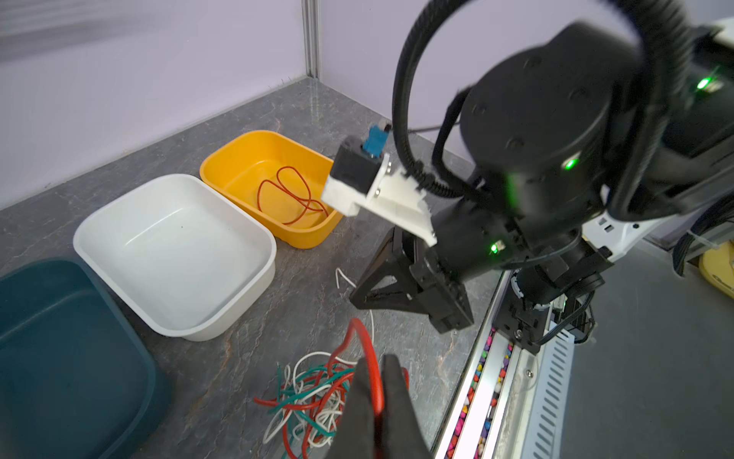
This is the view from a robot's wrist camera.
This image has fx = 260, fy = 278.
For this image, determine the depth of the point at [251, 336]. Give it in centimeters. approx. 34.9 centimeters
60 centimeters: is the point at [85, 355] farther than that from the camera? no
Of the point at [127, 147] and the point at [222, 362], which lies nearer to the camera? the point at [222, 362]
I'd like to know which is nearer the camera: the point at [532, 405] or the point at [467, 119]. the point at [467, 119]
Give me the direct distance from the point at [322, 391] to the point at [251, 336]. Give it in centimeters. approx. 11.9 centimeters
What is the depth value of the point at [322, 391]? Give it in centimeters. approx. 31.6 centimeters
